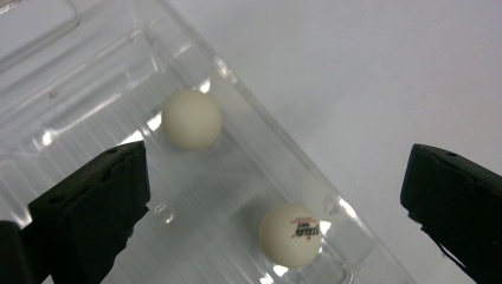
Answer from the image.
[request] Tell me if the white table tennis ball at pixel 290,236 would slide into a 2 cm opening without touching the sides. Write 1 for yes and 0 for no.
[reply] 0
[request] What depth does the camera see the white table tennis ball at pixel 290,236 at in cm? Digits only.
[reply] 14.6
